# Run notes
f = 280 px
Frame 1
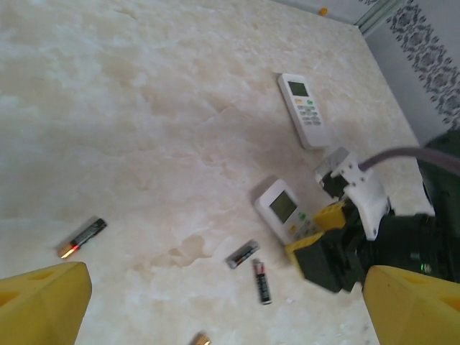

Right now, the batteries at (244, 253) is 22 cm from the gripper tips.
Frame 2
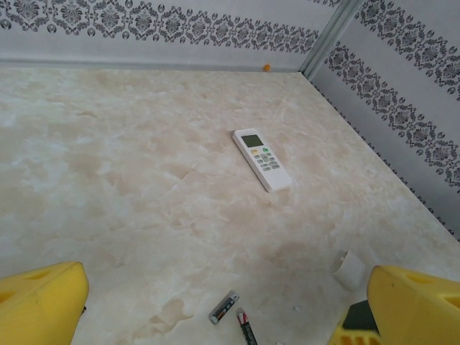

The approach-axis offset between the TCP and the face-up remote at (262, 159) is 38 cm.
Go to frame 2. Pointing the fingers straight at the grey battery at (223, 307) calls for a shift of 0 cm to the left and 20 cm down.
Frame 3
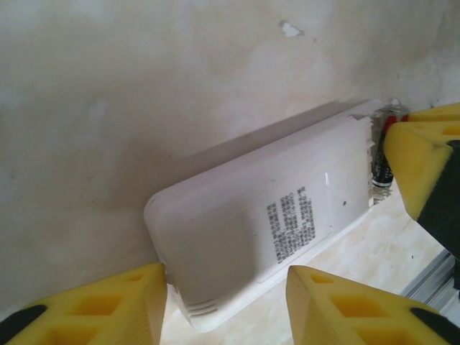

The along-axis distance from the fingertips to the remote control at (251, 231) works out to 1 cm.
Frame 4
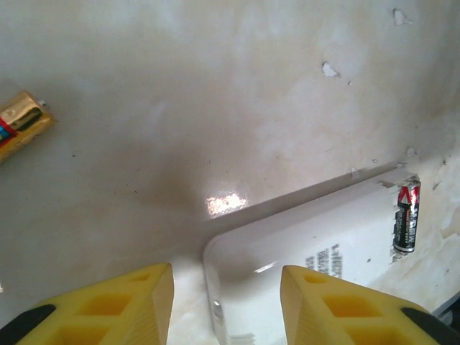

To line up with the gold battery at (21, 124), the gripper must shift left.
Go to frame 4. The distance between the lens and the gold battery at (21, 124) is 7 cm.
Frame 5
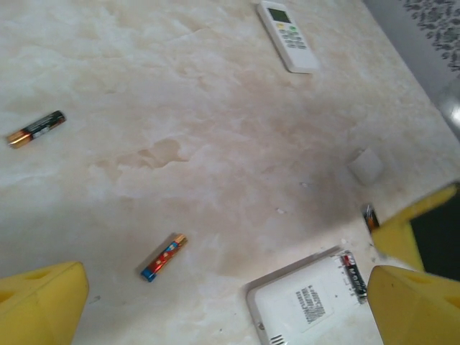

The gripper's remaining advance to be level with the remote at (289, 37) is 39 cm.
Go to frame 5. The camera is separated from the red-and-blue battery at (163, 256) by 21 cm.
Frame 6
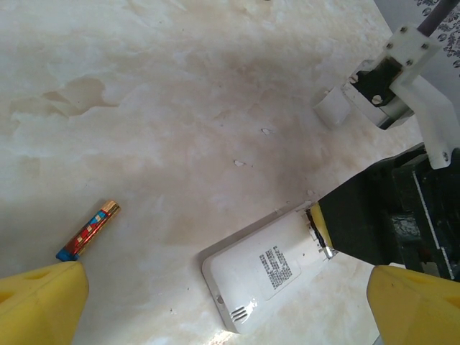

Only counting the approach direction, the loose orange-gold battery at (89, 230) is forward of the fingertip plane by 6 cm.
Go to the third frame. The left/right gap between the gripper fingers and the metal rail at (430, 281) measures 17 cm to the right.
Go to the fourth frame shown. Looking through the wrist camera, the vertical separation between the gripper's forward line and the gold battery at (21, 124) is 5 cm up.
